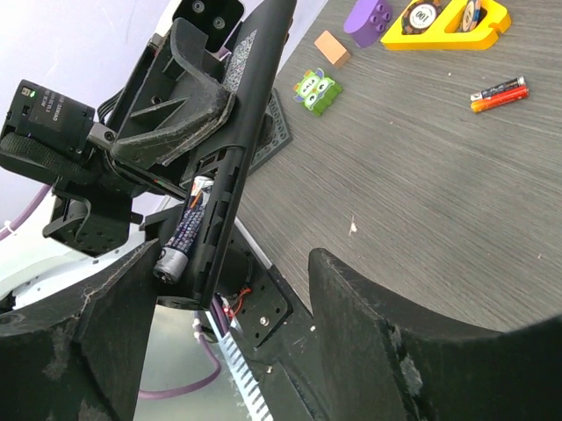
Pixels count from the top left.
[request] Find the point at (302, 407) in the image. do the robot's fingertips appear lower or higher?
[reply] Higher.
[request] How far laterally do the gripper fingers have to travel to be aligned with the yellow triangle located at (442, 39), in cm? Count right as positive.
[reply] 21.5
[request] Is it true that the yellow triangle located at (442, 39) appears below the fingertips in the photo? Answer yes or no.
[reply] No.
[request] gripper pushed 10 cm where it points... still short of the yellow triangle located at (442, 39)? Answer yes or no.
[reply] Yes.
